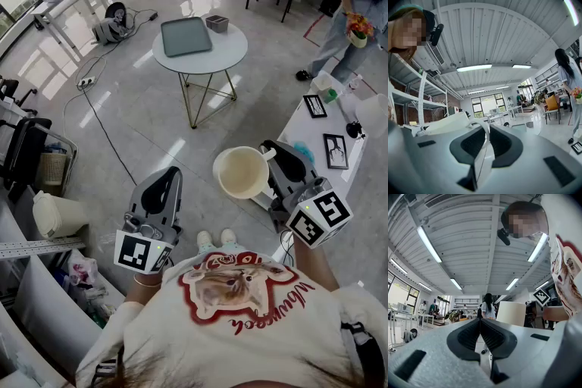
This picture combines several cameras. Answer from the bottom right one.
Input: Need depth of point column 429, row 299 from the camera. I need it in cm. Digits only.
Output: 401.9
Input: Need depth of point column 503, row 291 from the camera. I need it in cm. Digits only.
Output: 500.0
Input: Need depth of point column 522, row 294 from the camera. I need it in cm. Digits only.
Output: 471.8
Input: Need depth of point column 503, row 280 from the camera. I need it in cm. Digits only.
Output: 337.1
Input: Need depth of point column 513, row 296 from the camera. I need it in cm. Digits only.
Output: 580.8
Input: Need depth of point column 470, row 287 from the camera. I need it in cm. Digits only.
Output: 402.5
